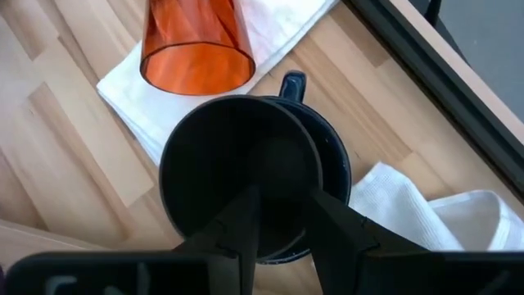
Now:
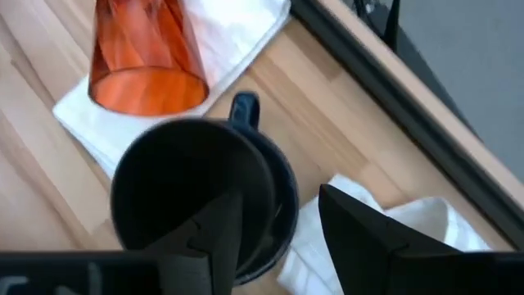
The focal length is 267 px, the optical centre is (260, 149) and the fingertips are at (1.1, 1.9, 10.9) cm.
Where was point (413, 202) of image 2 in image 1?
[460, 195]
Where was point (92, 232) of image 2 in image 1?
[129, 205]
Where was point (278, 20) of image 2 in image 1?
[325, 3]
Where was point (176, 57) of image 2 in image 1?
[228, 32]
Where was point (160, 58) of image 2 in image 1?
[210, 33]
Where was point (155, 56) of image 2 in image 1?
[206, 31]
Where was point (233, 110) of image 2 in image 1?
[283, 88]
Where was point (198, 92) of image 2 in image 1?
[244, 71]
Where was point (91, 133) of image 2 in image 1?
[132, 110]
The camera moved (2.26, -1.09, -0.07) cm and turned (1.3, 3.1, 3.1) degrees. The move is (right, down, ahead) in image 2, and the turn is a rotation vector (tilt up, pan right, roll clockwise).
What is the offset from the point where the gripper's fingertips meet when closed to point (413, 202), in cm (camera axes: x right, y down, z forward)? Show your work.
Match in image 1: (460, 195)
Lens distortion: small
Without the rotation = (460, 195) rotated by (-1.3, -3.1, -3.1) degrees = (441, 189)
Shift in x = 441 - 413 = 28 px
Pixels from centre = 441 - 260 = 181 px
Depth = (focal length * move right - pixels from centre * move ahead) / shift = (267 * 2.26 - 181 * (-0.07)) / 28 = (603.42 - (-12.67)) / 28 = 616.09 / 28 = 22.0 cm
Right of the camera ~ 12.8 cm
Down from the camera ~ 4.4 cm
Offset = (right, down, depth) - fingertips = (12.8, 4.4, 22.0) - (1.1, 1.9, 10.9) = (11.7, 2.5, 11.1) cm
If I closed now, would that point be between the fingertips? no
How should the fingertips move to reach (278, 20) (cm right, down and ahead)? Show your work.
Match in image 1: (325, 3)
Lens distortion: small
Without the rotation = (325, 3) rotated by (-1.3, -3.1, -3.1) degrees = (302, 9)
Shift in x = 302 - 278 = 24 px
Pixels from centre = 302 - 260 = 42 px
Depth = (focal length * move right - pixels from centre * move ahead) / shift = (267 * 2.26 - 42 * (-0.07)) / 24 = (603.42 - (-2.94)) / 24 = 606.36 / 24 = 25.3 cm
Right of the camera = (x - centre x) * depth / focal length = (278 - 260) * 25.3 / 267 = 1.7 cm
Down from the camera = (y - centre y) * depth / focal length = (20 - 149) * 25.3 / 267 = -12.2 cm
Offset = (right, down, depth) - fingertips = (1.7, -12.2, 25.3) - (1.1, 1.9, 10.9) = (0.6, -14.1, 14.4) cm
If I closed now, would that point be between the fingertips? no
